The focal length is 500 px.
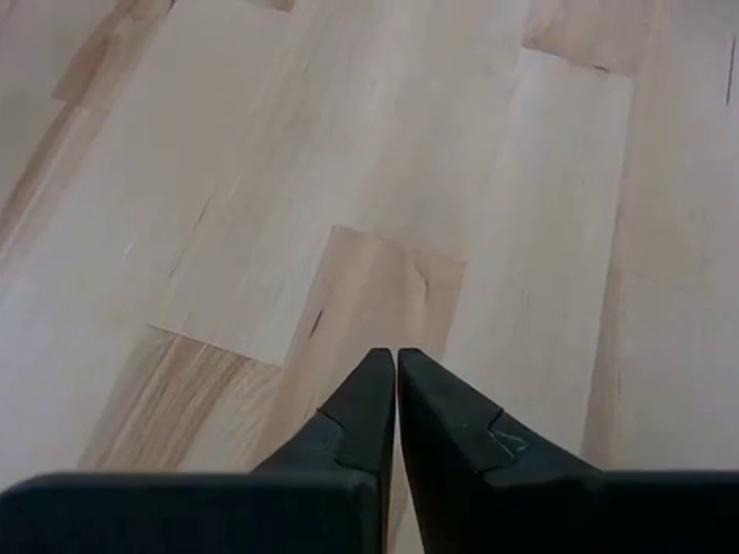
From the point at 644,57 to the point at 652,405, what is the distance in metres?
0.131

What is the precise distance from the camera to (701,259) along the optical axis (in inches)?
6.45

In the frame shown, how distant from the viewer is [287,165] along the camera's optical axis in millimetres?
167

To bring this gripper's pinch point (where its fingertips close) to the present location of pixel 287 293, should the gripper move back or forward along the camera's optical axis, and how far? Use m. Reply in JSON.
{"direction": "forward", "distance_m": 0.042}

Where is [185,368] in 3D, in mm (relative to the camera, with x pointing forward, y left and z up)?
(142, 53, -27)

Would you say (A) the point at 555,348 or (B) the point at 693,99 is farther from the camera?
(B) the point at 693,99

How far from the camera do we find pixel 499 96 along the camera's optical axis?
18.2 cm

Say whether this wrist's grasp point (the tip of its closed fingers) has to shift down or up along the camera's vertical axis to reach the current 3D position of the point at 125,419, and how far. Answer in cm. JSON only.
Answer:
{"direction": "down", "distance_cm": 2.0}

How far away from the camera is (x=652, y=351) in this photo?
0.152 m

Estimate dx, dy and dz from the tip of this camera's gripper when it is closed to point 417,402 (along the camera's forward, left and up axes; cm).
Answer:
(-2.7, -0.2, 0.0)

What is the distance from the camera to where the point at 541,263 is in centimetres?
16.0

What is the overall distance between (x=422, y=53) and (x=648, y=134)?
8.6 centimetres

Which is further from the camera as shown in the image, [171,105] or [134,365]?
[171,105]

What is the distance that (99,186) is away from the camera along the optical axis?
0.160 m

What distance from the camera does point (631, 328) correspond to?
0.507 feet

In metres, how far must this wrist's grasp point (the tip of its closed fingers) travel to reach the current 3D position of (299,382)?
0.044

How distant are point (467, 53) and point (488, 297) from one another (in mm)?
96

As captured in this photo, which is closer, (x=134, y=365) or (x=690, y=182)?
(x=134, y=365)

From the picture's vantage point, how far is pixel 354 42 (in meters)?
0.187

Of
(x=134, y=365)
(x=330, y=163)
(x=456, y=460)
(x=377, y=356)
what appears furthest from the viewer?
(x=330, y=163)

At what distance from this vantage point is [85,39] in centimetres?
18.1

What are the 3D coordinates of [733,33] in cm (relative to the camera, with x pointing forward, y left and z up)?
(19.9, -14.2, 9.5)

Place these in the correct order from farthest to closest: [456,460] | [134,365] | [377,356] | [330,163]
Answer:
[330,163] → [134,365] → [377,356] → [456,460]

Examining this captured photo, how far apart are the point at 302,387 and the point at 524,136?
0.114 m

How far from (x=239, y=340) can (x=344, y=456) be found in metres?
0.093

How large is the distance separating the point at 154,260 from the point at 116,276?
0.041 feet

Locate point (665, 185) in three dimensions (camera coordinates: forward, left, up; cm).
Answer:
(17.3, -10.1, 3.1)
